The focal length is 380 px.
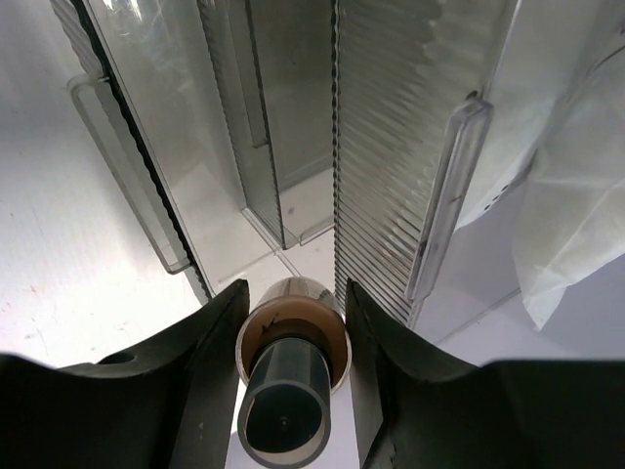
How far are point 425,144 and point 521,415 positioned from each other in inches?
3.19

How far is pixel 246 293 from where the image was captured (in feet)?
0.404

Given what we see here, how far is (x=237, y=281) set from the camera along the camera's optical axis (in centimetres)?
13.0

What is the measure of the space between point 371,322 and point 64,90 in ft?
0.564

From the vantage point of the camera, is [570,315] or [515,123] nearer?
[515,123]

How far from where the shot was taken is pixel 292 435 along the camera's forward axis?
9.3 cm

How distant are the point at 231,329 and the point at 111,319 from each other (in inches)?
8.61

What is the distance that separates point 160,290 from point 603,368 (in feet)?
0.961

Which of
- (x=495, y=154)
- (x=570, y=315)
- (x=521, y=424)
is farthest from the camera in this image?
(x=570, y=315)

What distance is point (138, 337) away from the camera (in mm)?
307

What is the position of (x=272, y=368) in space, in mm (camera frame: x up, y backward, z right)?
(-32, -96, -10)

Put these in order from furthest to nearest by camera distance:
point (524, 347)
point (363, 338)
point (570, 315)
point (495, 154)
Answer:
point (524, 347) → point (570, 315) → point (495, 154) → point (363, 338)

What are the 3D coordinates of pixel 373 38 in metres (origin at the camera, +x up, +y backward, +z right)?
(0.052, -0.098, 0.016)

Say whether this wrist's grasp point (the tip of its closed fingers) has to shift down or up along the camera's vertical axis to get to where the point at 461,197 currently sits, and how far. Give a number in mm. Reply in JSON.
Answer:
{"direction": "up", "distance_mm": 28}

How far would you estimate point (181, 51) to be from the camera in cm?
19.0

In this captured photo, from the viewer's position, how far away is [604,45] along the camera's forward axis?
0.088 m

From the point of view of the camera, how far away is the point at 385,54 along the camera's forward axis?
0.098 meters

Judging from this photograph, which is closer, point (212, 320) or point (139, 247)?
point (212, 320)

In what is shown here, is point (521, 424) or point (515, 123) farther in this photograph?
point (515, 123)

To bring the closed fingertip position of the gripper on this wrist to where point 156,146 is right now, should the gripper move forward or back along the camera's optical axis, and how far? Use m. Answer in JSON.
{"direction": "forward", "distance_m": 0.065}

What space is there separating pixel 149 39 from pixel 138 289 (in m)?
0.169

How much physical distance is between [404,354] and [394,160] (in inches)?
2.44

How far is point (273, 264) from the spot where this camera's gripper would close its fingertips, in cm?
20.8

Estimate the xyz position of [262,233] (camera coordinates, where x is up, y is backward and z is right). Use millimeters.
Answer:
(6, -314, -42)

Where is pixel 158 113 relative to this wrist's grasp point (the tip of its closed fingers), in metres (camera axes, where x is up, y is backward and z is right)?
(0.084, -0.054, -0.076)

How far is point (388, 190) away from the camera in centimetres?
12.4

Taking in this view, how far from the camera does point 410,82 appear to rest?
9.6cm
